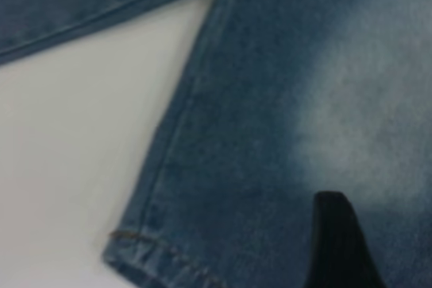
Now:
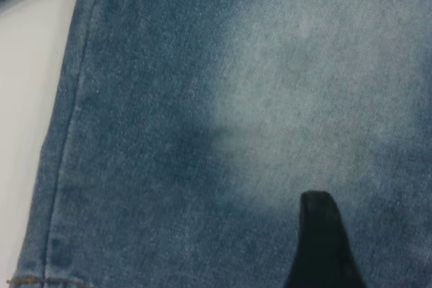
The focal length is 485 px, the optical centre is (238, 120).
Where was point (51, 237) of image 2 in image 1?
[151, 202]
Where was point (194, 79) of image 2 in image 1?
[286, 92]
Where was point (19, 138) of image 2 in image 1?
[139, 119]
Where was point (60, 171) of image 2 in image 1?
[168, 149]
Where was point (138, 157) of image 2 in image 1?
[232, 148]
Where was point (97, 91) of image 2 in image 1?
[208, 90]
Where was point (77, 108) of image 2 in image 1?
[190, 102]
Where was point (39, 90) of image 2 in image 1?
[160, 84]
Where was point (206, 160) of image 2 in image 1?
[286, 158]
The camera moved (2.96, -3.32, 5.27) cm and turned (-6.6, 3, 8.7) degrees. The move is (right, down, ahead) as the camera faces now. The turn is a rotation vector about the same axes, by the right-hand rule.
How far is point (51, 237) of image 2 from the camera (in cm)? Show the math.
In image 1: (151, 202)
Lens distortion: small
With the camera's turn undone = (151, 202) rotated by (6.6, -3, -8.7) degrees = (135, 160)
Parallax in x = 135 − 51 = 84 px
Pixels from centre = 135 − 238 = -103 px
Depth = (focal length × move right − pixels from centre × move ahead) / parallax = (485 × 2.96 − (-103) × 5.27) / 84 = (1435.6 − (-542.81)) / 84 = 1978.41 / 84 = 23.6 cm
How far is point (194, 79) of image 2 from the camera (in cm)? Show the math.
In image 1: (286, 92)
Lens distortion: small
With the camera's turn undone = (286, 92) rotated by (6.6, -3, -8.7) degrees = (252, 31)
Parallax in x = 252 − 194 = 58 px
Pixels from centre = 252 − 238 = 14 px
Depth = (focal length × move right − pixels from centre × move ahead) / parallax = (485 × 2.96 − 14 × 5.27) / 58 = (1435.6 − 73.78) / 58 = 1361.82 / 58 = 23.5 cm
